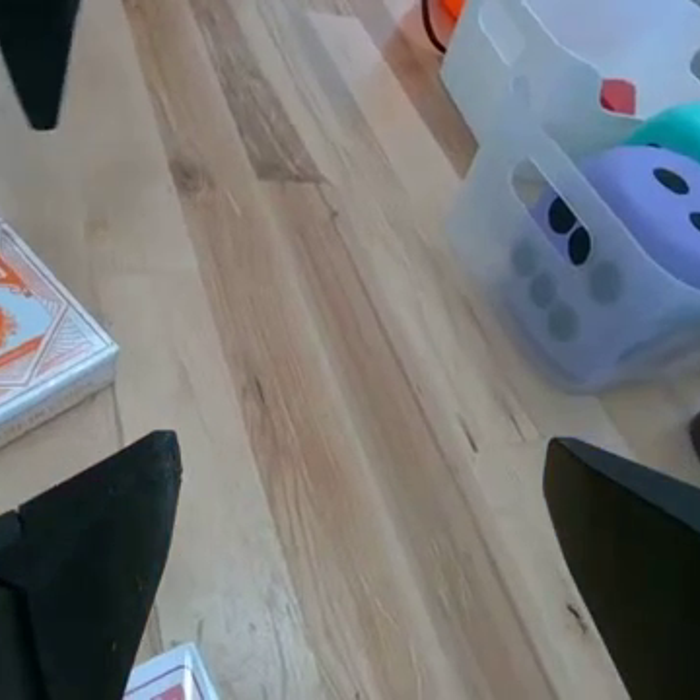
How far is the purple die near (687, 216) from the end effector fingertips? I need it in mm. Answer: 222 mm
